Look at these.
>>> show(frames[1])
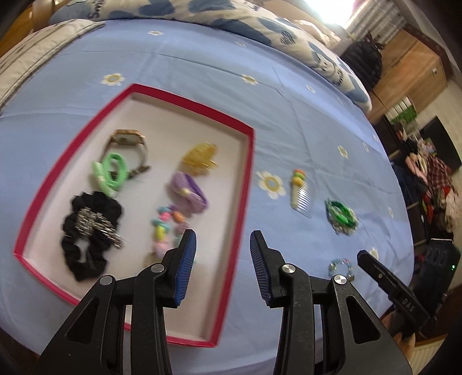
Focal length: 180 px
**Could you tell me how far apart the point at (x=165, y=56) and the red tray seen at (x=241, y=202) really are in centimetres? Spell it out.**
thirty-eight centimetres

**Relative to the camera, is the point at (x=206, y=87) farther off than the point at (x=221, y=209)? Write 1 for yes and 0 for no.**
1

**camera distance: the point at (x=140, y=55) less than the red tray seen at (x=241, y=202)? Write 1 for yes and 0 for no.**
0

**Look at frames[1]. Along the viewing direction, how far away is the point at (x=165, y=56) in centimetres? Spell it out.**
thirty-two centimetres

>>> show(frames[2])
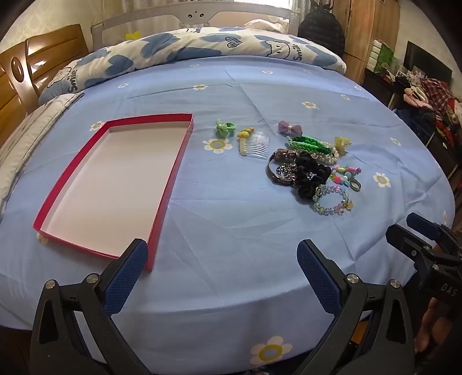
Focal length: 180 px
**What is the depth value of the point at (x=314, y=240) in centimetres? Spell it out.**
eighteen centimetres

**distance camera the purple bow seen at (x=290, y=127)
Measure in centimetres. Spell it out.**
thirty-one centimetres

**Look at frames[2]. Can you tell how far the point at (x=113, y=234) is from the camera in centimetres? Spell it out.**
eighteen centimetres

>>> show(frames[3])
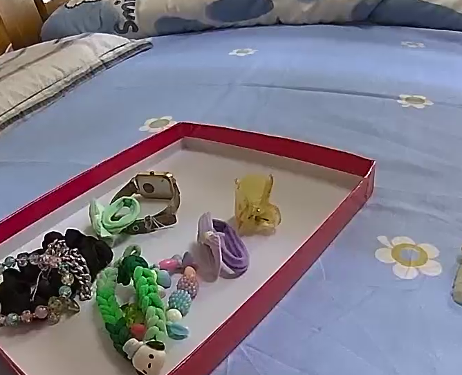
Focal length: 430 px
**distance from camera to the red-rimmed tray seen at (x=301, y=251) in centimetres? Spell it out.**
twenty-five centimetres

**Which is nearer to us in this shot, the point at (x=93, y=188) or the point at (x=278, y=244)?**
the point at (x=278, y=244)

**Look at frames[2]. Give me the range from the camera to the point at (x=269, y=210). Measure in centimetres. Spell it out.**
twenty-one centimetres

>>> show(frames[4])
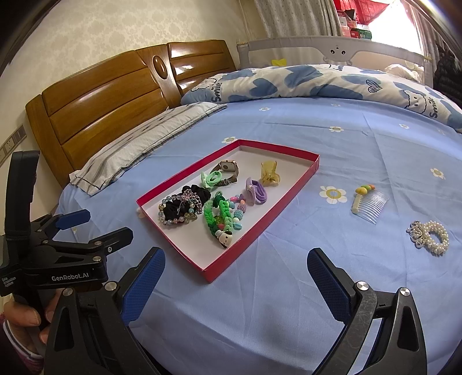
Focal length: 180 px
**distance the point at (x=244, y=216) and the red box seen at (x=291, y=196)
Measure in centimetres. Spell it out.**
eight centimetres

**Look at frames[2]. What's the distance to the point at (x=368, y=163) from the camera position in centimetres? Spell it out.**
twenty-eight centimetres

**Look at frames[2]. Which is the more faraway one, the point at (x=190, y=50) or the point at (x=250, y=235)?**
the point at (x=190, y=50)

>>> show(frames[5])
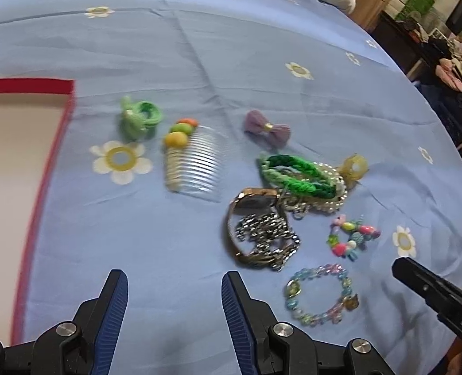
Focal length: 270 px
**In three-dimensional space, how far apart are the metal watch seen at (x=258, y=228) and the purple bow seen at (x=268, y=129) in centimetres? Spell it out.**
eleven centimetres

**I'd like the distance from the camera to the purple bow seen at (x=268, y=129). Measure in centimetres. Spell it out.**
twenty-seven centimetres

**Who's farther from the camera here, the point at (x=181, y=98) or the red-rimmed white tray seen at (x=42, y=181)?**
the point at (x=181, y=98)

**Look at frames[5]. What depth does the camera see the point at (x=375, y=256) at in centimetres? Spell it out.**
twenty-six centimetres

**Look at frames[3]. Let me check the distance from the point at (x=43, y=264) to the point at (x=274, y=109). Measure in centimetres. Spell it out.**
thirty-three centimetres

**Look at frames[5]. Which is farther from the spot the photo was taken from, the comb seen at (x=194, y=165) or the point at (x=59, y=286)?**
the comb seen at (x=194, y=165)

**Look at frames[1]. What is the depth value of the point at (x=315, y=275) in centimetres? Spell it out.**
twenty-one centimetres

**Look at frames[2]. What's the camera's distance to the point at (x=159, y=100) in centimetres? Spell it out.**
forty-two centimetres

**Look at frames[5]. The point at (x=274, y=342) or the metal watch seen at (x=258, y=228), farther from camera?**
the metal watch seen at (x=258, y=228)

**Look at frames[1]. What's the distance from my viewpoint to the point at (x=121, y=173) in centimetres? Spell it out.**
seventeen centimetres

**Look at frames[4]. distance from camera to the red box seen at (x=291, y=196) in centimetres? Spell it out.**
twenty-five centimetres

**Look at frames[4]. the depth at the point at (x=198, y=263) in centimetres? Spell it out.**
twenty centimetres

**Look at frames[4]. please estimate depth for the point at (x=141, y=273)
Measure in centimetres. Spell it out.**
eight centimetres

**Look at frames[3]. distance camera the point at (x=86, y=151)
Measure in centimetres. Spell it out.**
forty-seven centimetres

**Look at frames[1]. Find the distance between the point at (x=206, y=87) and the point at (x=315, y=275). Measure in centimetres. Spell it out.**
thirty-eight centimetres

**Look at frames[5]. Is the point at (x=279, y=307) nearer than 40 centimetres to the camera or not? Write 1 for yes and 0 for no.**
1

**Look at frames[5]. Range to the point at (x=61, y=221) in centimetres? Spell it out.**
sixteen centimetres

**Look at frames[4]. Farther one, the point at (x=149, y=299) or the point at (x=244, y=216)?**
the point at (x=244, y=216)

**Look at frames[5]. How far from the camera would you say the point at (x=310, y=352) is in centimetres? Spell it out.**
seven centimetres

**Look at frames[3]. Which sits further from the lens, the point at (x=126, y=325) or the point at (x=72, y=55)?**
the point at (x=72, y=55)

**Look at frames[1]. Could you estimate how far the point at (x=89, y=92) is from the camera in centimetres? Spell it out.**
twenty-one centimetres

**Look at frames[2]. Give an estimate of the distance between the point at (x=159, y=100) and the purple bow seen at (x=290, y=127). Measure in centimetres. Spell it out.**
thirty-five centimetres

